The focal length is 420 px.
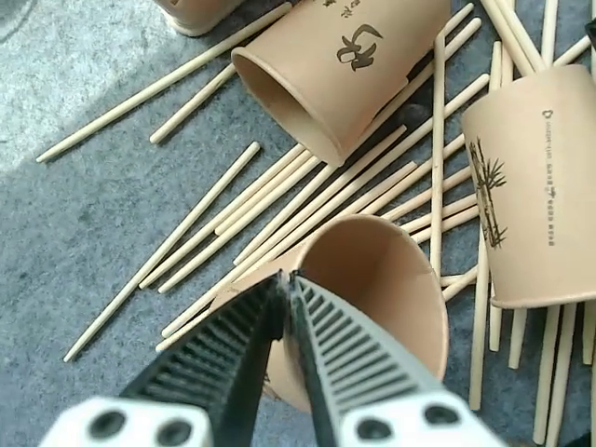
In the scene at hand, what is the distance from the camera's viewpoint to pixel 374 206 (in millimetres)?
236

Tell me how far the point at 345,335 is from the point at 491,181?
11.0 centimetres

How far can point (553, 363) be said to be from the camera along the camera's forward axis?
220 millimetres

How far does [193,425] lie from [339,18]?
0.163 metres

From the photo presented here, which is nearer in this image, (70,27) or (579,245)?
(579,245)

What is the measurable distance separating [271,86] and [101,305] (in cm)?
17.7

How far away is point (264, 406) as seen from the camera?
255 mm

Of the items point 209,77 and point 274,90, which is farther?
point 209,77

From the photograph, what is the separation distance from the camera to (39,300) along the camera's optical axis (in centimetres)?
28.5

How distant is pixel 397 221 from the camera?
0.779ft

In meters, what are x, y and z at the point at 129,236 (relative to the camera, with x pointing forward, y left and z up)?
(0.270, 0.107, -0.009)

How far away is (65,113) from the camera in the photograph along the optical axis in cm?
27.9

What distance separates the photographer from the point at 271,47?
177 millimetres

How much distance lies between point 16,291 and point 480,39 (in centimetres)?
33.1

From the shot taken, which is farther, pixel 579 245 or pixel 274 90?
pixel 274 90

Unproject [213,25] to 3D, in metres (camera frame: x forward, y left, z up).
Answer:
(0.254, 0.050, 0.118)

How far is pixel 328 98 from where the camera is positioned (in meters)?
0.174
